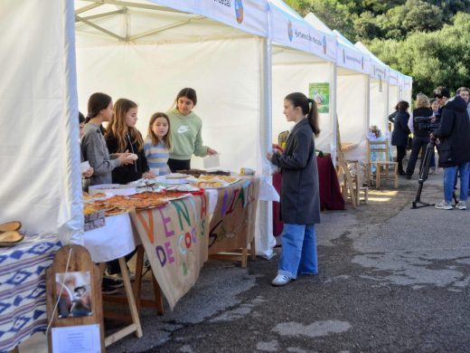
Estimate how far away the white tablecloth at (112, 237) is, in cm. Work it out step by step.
Endpoints: (83, 244), (133, 230)
Actual size ≈ 28.9 cm
Size in pixels = √((133 - 83)² + (244 - 230)²) = 52 px
Focal length ≈ 560 px
Depth = focal length · actual size / size in pixels = 560 · 28.9 / 52 = 311.2 cm
